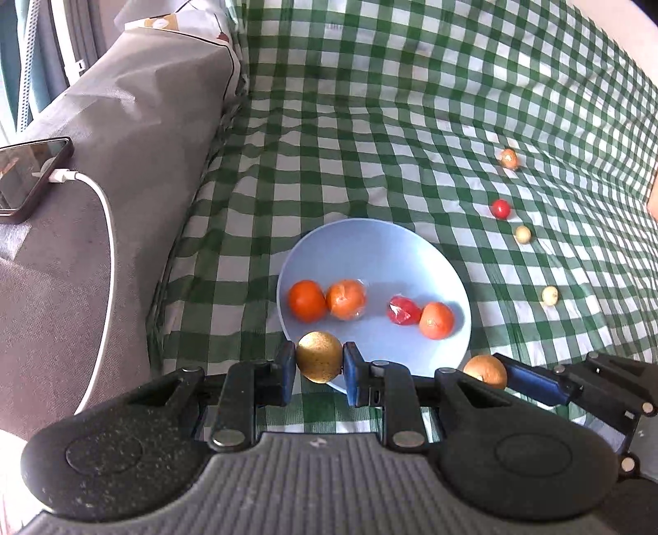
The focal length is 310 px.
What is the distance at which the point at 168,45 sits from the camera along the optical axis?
10.93 inches

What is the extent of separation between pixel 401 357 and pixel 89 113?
1.204 feet

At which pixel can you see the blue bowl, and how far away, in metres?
(370, 242), 0.335 metres

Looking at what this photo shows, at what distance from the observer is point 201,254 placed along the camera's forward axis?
11.80 inches

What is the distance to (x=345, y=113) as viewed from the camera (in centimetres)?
49.4

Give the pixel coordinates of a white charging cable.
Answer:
[112,261]

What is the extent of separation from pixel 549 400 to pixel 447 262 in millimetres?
214

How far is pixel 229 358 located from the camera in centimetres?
25.0

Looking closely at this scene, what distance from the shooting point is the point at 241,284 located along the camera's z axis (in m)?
0.295

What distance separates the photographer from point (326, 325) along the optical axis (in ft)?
0.916

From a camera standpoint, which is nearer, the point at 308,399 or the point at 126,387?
the point at 126,387

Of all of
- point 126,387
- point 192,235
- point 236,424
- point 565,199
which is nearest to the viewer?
point 236,424

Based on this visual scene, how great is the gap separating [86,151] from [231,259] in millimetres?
183

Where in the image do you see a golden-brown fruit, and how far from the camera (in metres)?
(319, 357), 0.131 metres

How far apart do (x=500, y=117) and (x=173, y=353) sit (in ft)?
2.414

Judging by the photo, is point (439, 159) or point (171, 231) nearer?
point (171, 231)

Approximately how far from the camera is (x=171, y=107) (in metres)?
0.251

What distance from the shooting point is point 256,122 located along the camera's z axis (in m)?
0.449

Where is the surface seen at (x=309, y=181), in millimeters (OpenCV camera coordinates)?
(-15, -121, 389)

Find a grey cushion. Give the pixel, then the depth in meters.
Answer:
(135, 135), 0.207 meters

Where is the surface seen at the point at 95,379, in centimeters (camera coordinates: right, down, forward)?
(-11.2, 5.3, 11.5)
